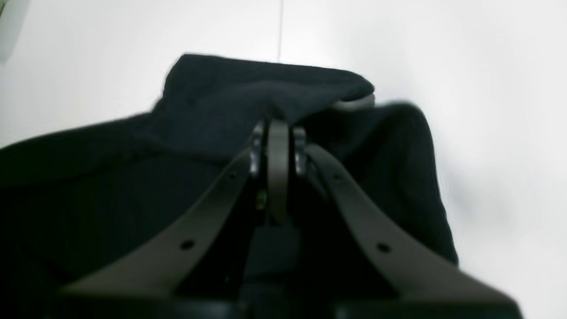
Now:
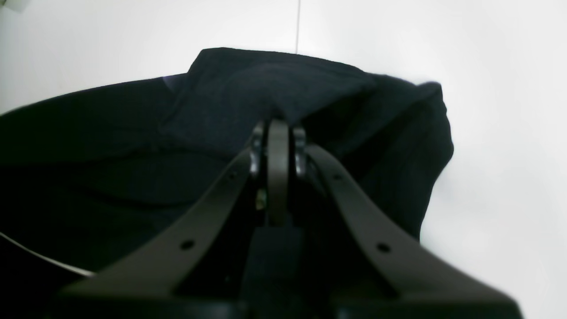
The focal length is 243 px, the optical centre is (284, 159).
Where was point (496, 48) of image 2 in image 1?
[502, 145]
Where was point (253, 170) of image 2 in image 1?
on the gripper
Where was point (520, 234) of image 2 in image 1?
out of view
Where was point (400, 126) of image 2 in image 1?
hidden
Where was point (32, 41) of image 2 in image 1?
[7, 103]
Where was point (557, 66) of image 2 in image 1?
out of view
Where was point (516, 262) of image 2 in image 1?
out of view
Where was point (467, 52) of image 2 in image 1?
[466, 148]
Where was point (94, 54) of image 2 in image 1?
[64, 121]
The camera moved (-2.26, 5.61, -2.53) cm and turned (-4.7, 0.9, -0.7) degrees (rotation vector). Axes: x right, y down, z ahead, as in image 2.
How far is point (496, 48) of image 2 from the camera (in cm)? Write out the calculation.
In image 1: (502, 145)
Lens distortion: small
Without the rotation = (502, 145) rotated by (4.7, -0.9, 0.7) degrees = (497, 128)
Disparity in y = 128 − 48 = 80 px
Pixels from centre = 128 − 159 = -31 px
Depth = (focal length × move down − pixels from centre × move ahead) / disparity = (243 × 5.61 − (-31) × (-2.53)) / 80 = (1363.23 − 78.43) / 80 = 1284.8 / 80 = 16.1 cm
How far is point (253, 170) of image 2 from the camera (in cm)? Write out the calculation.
In image 1: it moves with the camera, so can't triangulate
Depth by eye ≈ 9.0 cm
